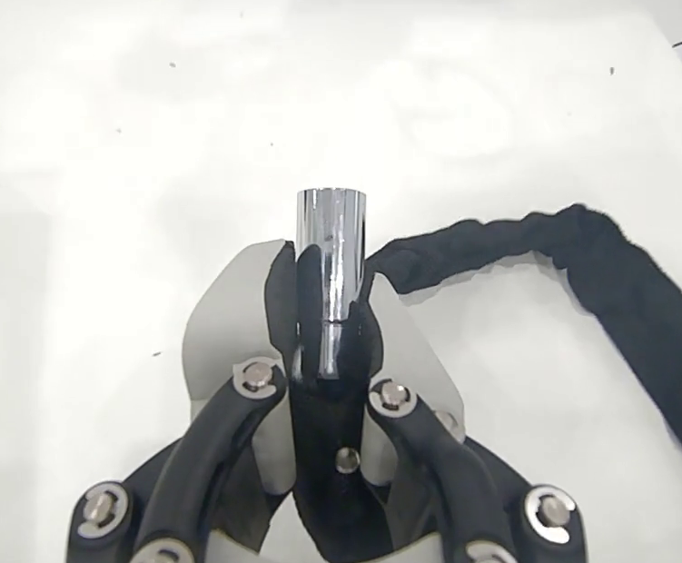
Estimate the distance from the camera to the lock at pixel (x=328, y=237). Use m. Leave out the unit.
0.122

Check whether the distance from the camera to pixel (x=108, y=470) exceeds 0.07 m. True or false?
True

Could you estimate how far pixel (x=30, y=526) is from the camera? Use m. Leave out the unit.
0.141

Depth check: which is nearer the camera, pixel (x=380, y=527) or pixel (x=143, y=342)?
pixel (x=380, y=527)

